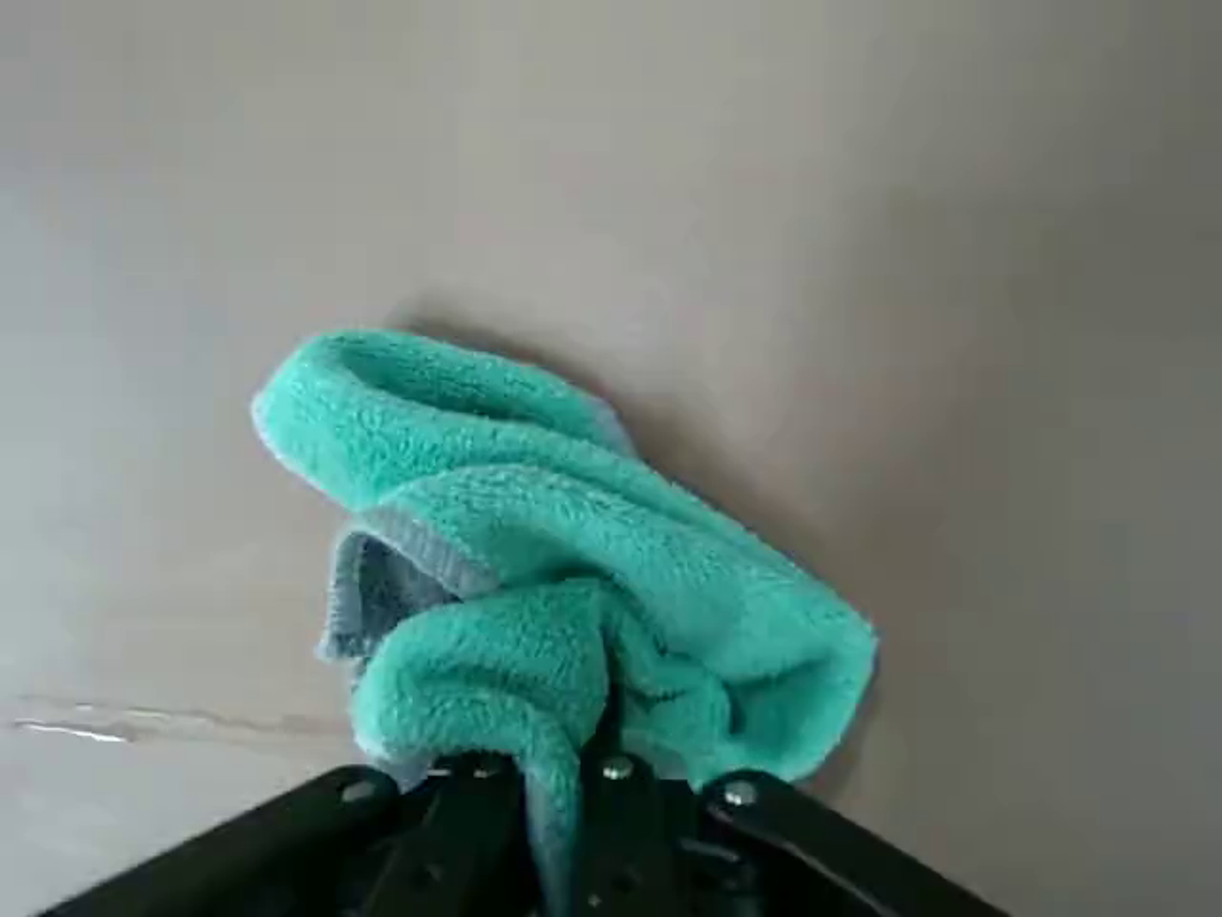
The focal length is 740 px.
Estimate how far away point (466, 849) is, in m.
0.084
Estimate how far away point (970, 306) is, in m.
0.136
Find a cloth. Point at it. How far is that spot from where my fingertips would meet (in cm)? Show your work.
Where the fingertips would meet: at (575, 709), depth ≈ 15.6 cm
Cloth: at (524, 574), depth ≈ 13.1 cm
Ahead = object depth − fingertip depth = 13.1 − 15.6 = -2.5 cm
Right of the fingertips ≈ -0.8 cm
Down from the fingertips ≈ -3.2 cm
Total distance = √(ahead² + right² + down²) = √((-2.5)² + (-0.8)² + (-3.2)²) = 4.1 cm
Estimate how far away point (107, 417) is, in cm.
21.5
